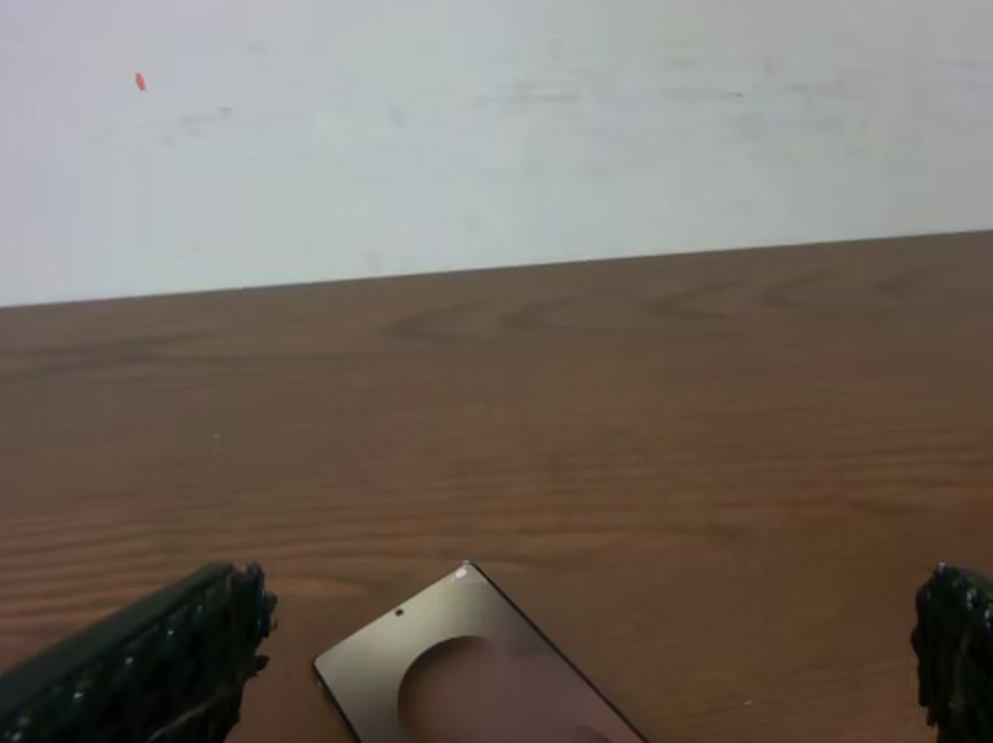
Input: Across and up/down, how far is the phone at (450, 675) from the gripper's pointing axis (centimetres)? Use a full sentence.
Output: Aligning the claw with the phone at (450, 675) in the gripper's frame takes 5.4 cm to the left and 15.5 cm down.
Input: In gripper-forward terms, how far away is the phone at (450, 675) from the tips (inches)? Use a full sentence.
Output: Along where the gripper points, the separation between its tips and the phone at (450, 675) is 4.5 in.
